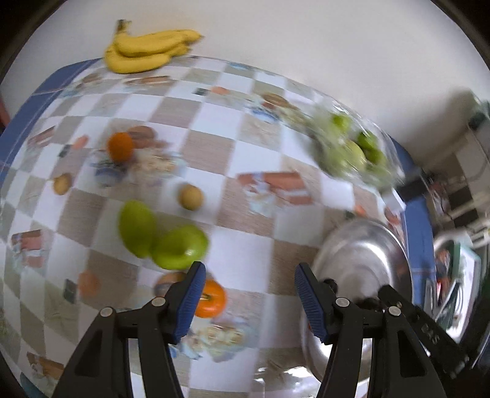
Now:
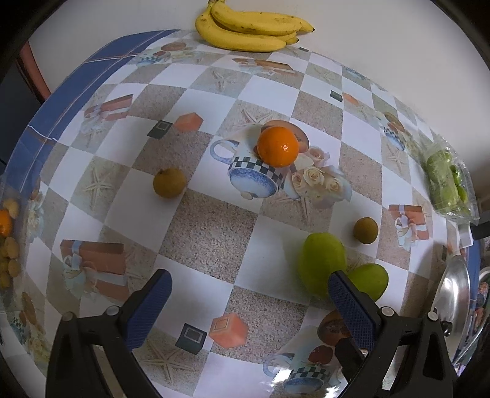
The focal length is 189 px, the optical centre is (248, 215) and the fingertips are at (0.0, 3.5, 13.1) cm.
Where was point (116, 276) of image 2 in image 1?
[37, 251]
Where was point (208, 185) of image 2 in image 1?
[83, 183]
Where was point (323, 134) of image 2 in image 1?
[171, 128]
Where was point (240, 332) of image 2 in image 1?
[95, 285]
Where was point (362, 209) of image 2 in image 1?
[198, 182]
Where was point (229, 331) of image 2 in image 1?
[88, 283]
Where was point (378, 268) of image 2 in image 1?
[190, 231]
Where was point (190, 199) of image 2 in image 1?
[72, 194]
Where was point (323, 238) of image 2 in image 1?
[129, 207]
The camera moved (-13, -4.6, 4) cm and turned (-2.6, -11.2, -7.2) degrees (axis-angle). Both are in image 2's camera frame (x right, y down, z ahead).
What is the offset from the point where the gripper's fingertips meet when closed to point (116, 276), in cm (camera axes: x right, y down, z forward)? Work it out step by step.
In image 1: (37, 251)
Lens distortion: too large to triangulate
Estimated depth: about 12.7 cm
Right of the camera: about -11.4 cm
Down from the camera: about 5.3 cm
From the fingertips = (right, down, depth) - fingertips = (-11.4, 5.3, 12.7) - (0.0, 3.5, 13.1) = (-11.4, 1.8, -0.4) cm
Would the fingertips close on that exact spot? no
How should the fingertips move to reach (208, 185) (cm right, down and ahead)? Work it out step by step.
In image 1: (83, 183)
Lens distortion: too large to triangulate
Estimated depth: about 15.9 cm
Right of the camera = (x - centre x) * depth / focal length = (208 - 248) * 15.9 / 189 = -3.4 cm
Down from the camera = (y - centre y) * depth / focal length = (185 - 215) * 15.9 / 189 = -2.5 cm
From the fingertips = (right, down, depth) - fingertips = (-3.4, -2.5, 15.9) - (0.0, 3.5, 13.1) = (-3.4, -6.0, 2.8) cm
Would the fingertips close on that exact spot? no
